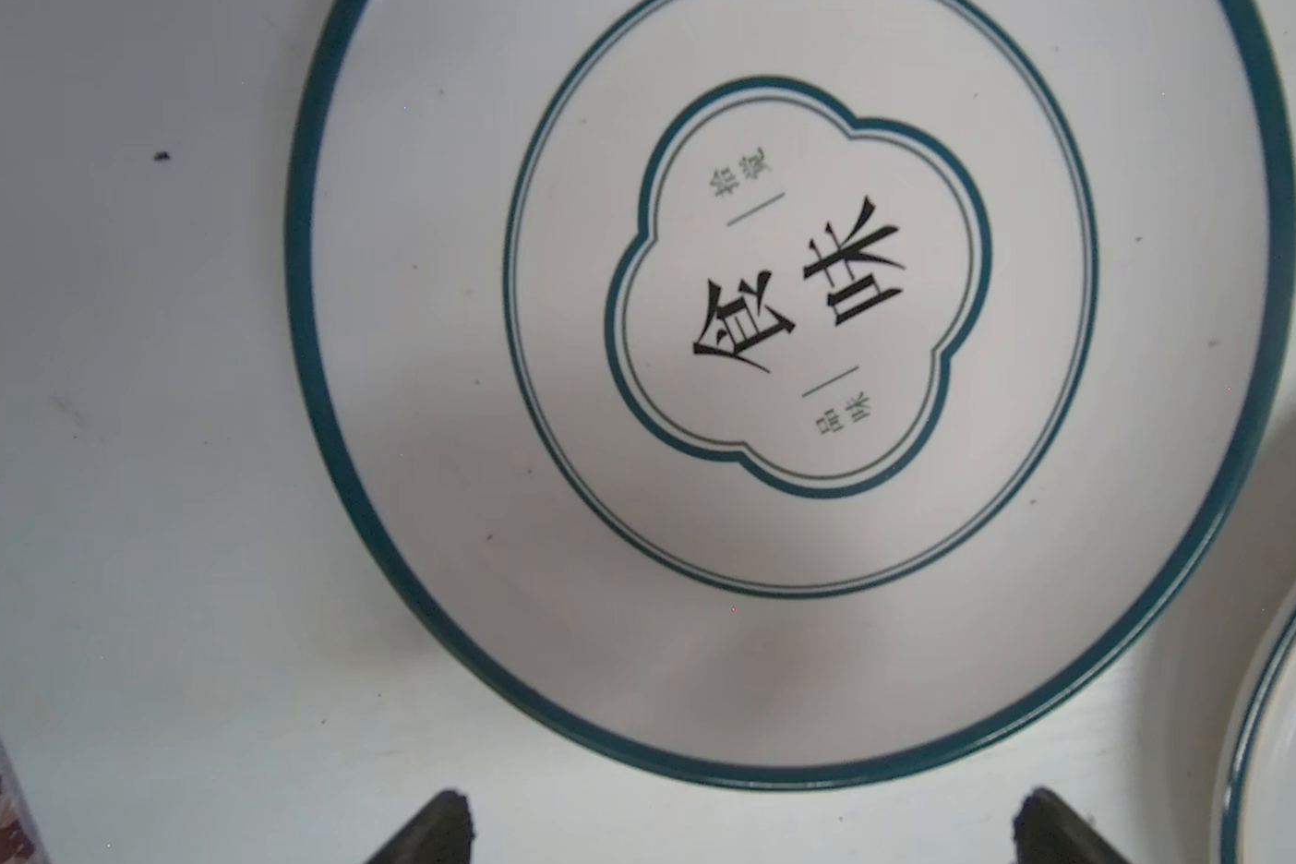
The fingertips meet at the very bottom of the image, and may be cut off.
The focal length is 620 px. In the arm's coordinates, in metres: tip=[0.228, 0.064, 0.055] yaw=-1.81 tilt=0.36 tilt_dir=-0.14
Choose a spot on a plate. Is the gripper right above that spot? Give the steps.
Plate: pixel (789, 239)
Where the gripper would land: (741, 683)
Error right in the image ≈ 0.010 m
Error up in the image ≈ 0.089 m
Image right, in the arm's axes = (cos(yaw), sin(yaw)) = (cos(-1.81), sin(-1.81)) = (-0.237, -0.972)
Image up, in the arm's axes = (-sin(yaw), cos(yaw)) = (0.972, -0.237)
Move = error right × image right + error up × image up = 0.010 × (-0.237, -0.972) + 0.089 × (0.972, -0.237) = (0.084, -0.031) m
New position = tip + move = (0.228, 0.064) + (0.084, -0.031) = (0.312, 0.033) m
Distance to move = √(0.084² + (-0.031)²) = 0.090 m
Lined up (within 0.02 m)? 0.090 ≥ 0.02, so no
